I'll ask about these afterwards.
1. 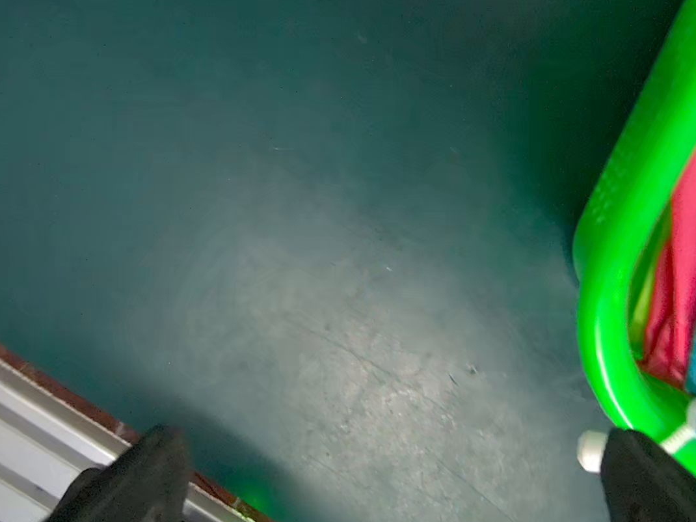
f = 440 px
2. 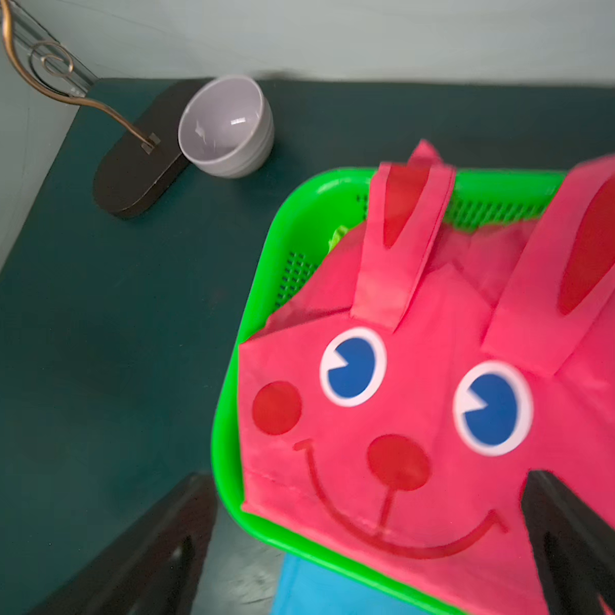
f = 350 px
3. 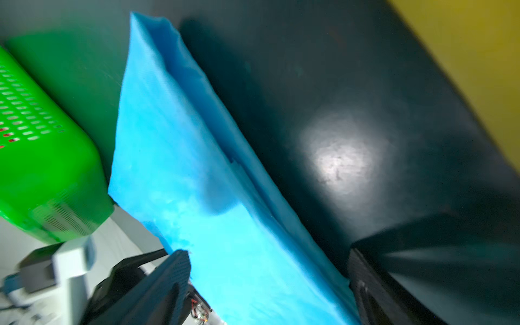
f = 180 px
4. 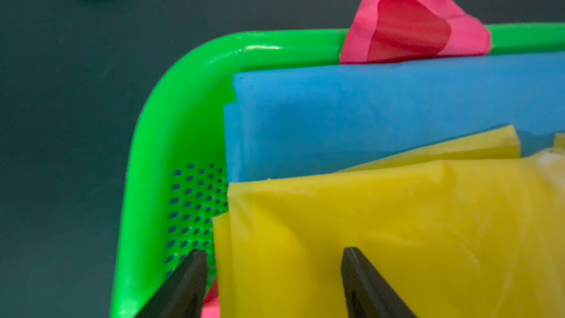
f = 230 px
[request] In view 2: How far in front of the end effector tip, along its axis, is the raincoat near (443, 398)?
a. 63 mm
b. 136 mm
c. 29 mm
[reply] b.
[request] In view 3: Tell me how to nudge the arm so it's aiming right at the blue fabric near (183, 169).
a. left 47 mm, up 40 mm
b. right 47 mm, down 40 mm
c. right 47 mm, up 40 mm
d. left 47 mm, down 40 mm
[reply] a.
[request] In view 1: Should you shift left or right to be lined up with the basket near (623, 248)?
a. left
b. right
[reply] b.
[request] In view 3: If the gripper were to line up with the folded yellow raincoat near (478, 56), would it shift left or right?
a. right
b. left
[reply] a.
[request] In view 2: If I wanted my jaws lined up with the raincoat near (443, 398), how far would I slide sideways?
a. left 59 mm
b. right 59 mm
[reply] b.
